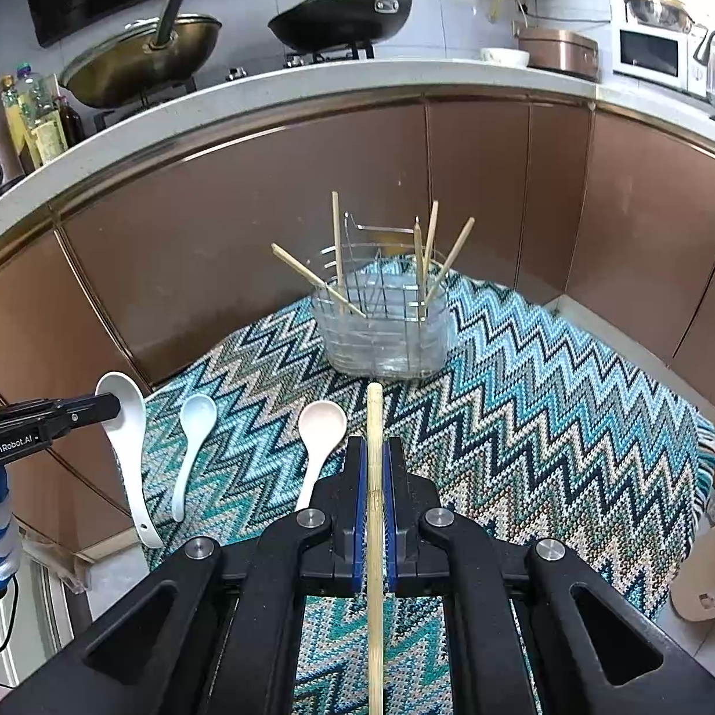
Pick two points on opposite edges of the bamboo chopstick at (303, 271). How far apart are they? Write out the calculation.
Physical span ≈ 11.4 cm
Opposite edges: (271, 246), (363, 317)
Span in pixels = √((363 − 271)² + (317 − 246)²) = 116 px
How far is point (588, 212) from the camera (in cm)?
86.9
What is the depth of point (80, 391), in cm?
42.3
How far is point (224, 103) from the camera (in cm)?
32.8
